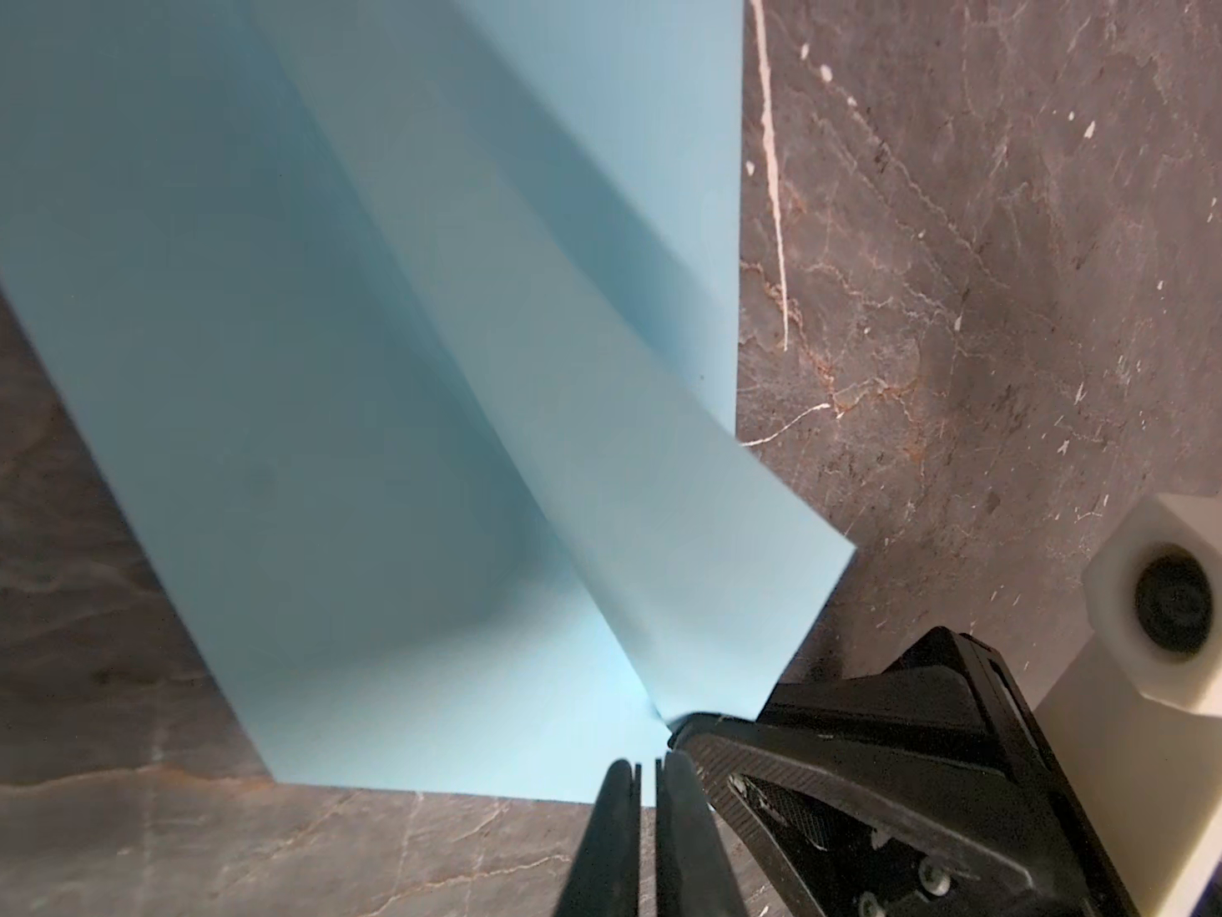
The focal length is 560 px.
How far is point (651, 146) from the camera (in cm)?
9.5
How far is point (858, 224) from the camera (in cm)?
13.1
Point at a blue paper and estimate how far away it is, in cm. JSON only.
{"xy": [476, 551], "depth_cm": 10.0}
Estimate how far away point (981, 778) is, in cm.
13.1
